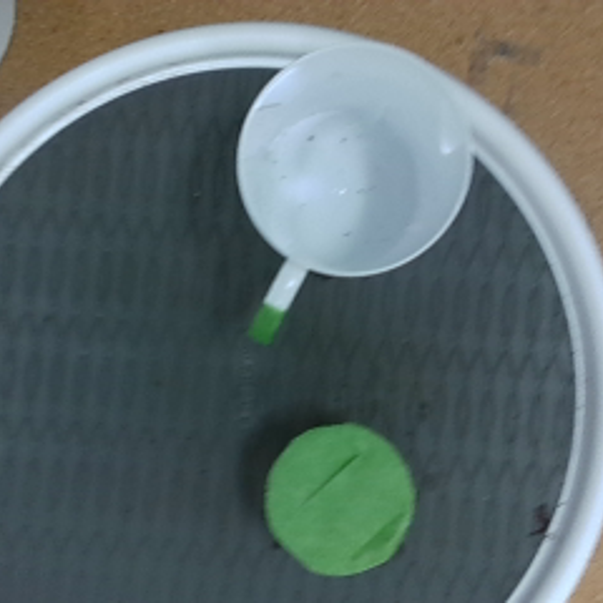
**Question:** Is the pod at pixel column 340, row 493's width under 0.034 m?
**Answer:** no

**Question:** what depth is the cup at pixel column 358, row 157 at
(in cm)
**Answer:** 30.8 cm

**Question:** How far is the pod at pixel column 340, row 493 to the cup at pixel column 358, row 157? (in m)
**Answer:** 0.131 m

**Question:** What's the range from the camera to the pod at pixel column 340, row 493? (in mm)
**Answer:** 276 mm

